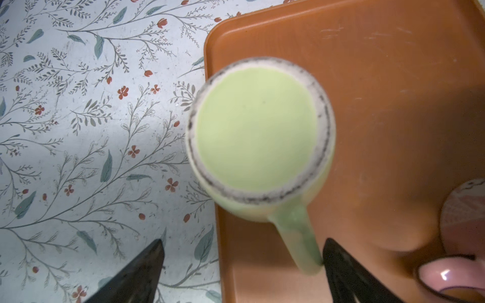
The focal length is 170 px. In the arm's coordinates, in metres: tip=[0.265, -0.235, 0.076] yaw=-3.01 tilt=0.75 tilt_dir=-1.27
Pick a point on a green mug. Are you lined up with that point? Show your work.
Green mug: pixel (257, 131)
Going straight down, the gripper lands at: (251, 231)
Offset right in the picture ≈ 0.013 m
Offset up in the picture ≈ 0.049 m
Picture right, in the arm's axes = (cos(yaw), sin(yaw)) = (cos(-3.01), sin(-3.01)) = (-0.991, -0.131)
Picture up, in the arm's axes = (-sin(yaw), cos(yaw)) = (0.131, -0.991)
Move = offset right · picture right + offset up · picture up = 0.013 · (-0.991, -0.131) + 0.049 · (0.131, -0.991) = (-0.006, -0.050) m
Goal = tip + move = (0.265, -0.235) + (-0.006, -0.050) = (0.259, -0.285) m
Length of the move = √((-0.006)² + (-0.050)²) = 0.050 m
Lined up (within 0.02 m)? 0.050 ≥ 0.02, so no
